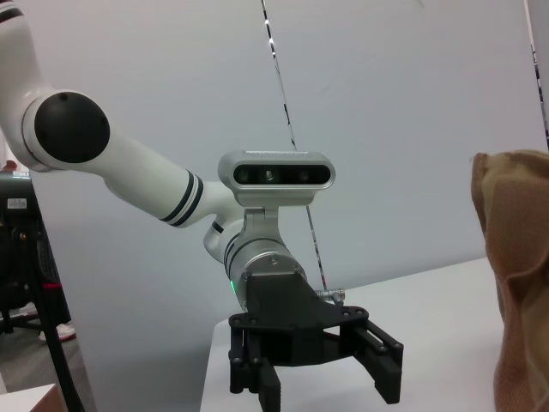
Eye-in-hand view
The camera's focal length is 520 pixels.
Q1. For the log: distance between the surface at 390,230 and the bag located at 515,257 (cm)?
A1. It's about 49.2 centimetres.

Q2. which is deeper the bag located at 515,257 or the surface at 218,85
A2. That's the surface at 218,85.

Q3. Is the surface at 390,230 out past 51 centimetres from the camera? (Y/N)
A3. Y

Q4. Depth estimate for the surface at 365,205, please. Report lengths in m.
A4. That's 0.857 metres.

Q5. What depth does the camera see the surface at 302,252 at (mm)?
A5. Maybe 861 millimetres.

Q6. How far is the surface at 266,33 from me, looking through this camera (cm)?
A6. Estimated at 81.8 centimetres.

